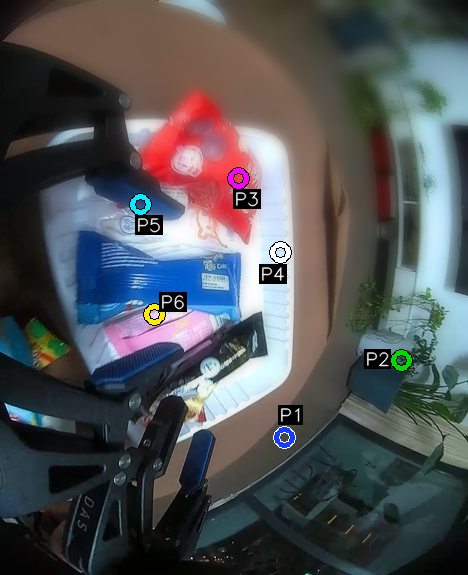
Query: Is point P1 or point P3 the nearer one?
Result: Point P3.
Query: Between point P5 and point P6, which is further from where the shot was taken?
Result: Point P6.
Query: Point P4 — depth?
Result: Around 22.6 cm.
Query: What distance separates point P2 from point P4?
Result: Around 220.8 cm.
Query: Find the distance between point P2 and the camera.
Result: Around 156.1 cm.
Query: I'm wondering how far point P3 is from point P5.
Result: Around 9.7 cm.
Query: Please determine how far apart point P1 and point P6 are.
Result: Around 209.4 cm.
